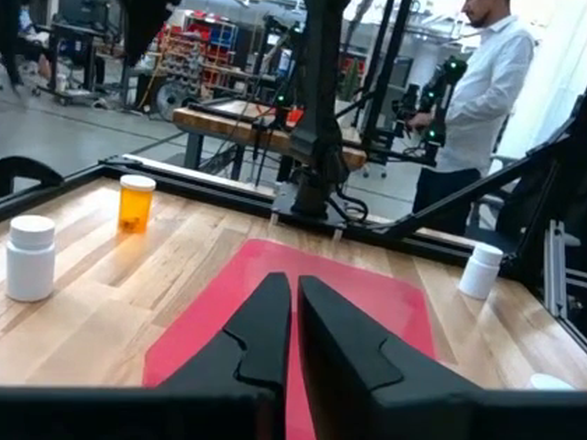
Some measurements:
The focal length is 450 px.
Q: Of the point at (580, 327) and the point at (111, 97), which one is farther from the camera?
A: point at (111, 97)
Q: I want the one farther from the camera, the point at (123, 341) or the person at pixel (482, 84).
A: person at pixel (482, 84)
Q: Say the depth of the point at (338, 377). Report lengths in centimeters. Digits only.
A: 7.2
Q: How much farther away does the point at (542, 151) sit than the point at (80, 261) in centimeters? Digits only.
A: 22.6
